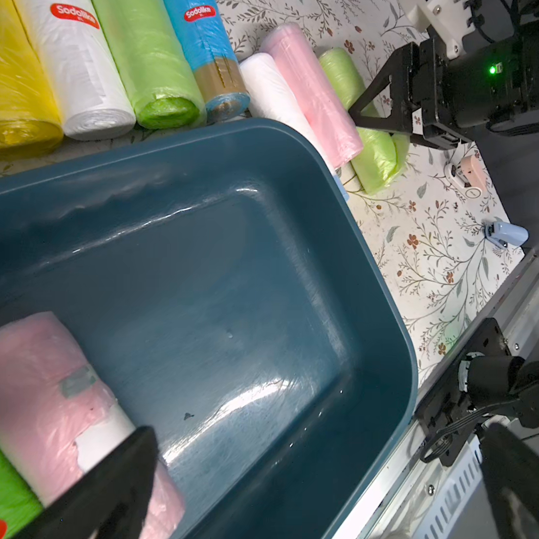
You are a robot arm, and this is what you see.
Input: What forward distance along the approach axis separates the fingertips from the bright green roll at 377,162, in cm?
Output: 28.9 cm
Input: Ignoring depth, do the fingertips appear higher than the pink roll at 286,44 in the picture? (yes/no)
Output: no
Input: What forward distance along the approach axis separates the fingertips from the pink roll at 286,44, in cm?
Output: 28.9 cm
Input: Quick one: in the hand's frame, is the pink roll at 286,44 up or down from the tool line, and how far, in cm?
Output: up by 11.3 cm
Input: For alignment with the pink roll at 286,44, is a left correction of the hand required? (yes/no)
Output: yes
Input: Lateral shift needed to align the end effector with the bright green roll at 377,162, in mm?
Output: right by 65 mm
